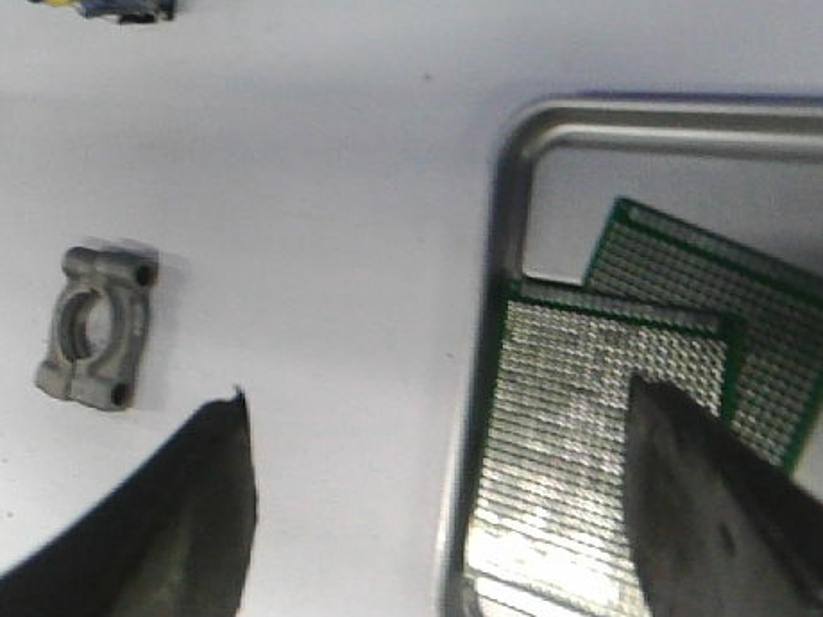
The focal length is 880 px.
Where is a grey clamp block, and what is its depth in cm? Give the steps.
Location: (86, 371)
Edge pixels: (80, 400), (116, 249)
Size in pixels = √((116 − 80)² + (400 − 249)²) = 155 px
True size ≈ 5.2 cm
Distance = focal length × true size ÷ size in pixels = 880 × 5.2 ÷ 155 = 29.5 cm
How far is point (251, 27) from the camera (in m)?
0.297
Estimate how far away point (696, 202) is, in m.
0.208
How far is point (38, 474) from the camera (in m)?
0.323
